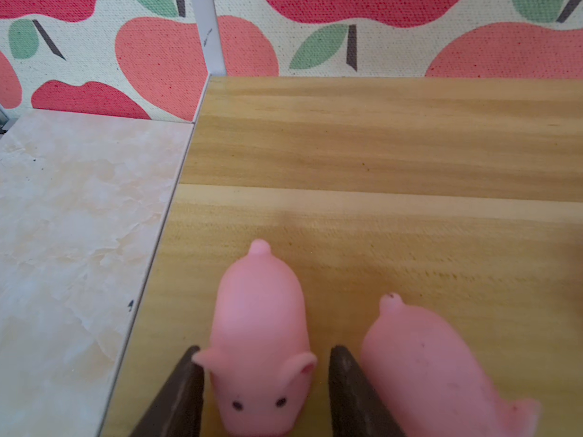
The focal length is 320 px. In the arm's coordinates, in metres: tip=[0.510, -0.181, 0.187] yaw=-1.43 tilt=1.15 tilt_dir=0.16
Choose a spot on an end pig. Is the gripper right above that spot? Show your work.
End pig: at (257, 342)
Spot straight below the gripper: (268, 358)
Gap right in the picture: about -0.002 m
Gap up in the picture: about 0.000 m
Picture right, in the arm's axes = (cos(yaw), sin(yaw)) = (cos(-1.43), sin(-1.43)) = (0.140, -0.990)
Picture up, in the arm's axes = (-sin(yaw), cos(yaw)) = (0.990, 0.140)
Move = gap right * picture right + gap up * picture up = -0.002 * (0.140, -0.990) + 0.000 * (0.990, 0.140) = (0.000, 0.002) m
New position = tip + move = (0.510, -0.181) + (0.000, 0.002) = (0.510, -0.179) m
Distance to move = sqrt(0.000^2 + 0.002^2) = 0.002 m
Lined up (within 0.02 m)? 0.002 < 0.02, so yes
